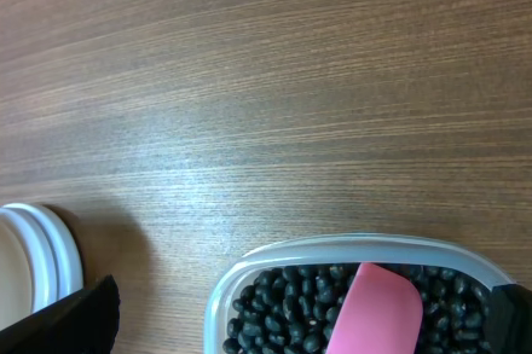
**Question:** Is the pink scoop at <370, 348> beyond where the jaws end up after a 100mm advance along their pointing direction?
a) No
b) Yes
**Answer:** a

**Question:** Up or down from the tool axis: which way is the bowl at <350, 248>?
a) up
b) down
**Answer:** b

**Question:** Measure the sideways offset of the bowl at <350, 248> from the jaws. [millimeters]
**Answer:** 19mm to the right

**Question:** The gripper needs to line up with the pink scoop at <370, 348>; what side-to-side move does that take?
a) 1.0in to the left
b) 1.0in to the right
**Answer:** b

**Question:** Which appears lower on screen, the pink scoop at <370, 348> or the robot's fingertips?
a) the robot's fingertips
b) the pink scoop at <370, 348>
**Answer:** b

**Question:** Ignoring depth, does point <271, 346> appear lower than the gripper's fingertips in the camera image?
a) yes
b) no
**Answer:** a

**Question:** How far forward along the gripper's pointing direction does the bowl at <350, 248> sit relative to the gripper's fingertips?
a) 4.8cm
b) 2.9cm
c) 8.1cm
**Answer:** c

